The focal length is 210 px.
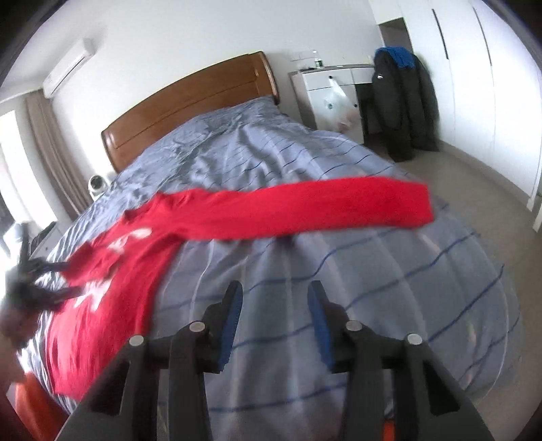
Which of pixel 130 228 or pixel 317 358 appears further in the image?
pixel 130 228

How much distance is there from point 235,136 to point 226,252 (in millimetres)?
696

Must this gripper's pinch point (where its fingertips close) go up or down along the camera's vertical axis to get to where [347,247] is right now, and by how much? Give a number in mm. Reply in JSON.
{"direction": "up", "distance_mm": 24}

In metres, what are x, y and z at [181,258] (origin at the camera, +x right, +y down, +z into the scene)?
(-0.122, 0.033, 0.258)

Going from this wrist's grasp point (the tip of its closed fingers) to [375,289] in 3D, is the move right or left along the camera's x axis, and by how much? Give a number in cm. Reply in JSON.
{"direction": "right", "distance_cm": 7.2}

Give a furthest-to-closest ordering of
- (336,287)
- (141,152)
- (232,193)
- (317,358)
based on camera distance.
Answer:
(141,152), (232,193), (336,287), (317,358)

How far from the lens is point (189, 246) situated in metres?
0.27

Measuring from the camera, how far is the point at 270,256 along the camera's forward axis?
0.680ft

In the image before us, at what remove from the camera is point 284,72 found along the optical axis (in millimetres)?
1473

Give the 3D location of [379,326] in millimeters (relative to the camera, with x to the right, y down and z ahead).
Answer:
(68, 60, 111)

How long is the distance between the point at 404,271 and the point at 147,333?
24.5cm

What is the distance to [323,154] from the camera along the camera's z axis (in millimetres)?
339

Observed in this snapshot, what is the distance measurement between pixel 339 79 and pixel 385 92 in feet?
1.19

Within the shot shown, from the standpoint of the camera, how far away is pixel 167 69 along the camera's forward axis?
4.136 feet

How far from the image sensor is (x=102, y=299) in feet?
0.73

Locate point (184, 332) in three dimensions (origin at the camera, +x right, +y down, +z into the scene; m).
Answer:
(-0.035, 0.039, 0.071)

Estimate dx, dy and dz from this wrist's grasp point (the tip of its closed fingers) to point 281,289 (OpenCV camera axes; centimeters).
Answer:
(0.6, 1.2, 4.6)

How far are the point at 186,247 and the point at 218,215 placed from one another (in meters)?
0.07

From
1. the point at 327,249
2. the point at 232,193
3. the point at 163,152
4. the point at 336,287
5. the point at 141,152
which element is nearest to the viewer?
the point at 336,287

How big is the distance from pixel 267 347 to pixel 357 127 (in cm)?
175.8

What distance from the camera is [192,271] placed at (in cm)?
22.7

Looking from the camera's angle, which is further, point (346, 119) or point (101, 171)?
point (101, 171)

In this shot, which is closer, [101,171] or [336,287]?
[336,287]

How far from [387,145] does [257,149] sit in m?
1.44

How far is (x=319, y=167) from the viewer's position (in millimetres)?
310

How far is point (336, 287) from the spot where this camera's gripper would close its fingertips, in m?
0.05

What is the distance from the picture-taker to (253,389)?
0.373ft
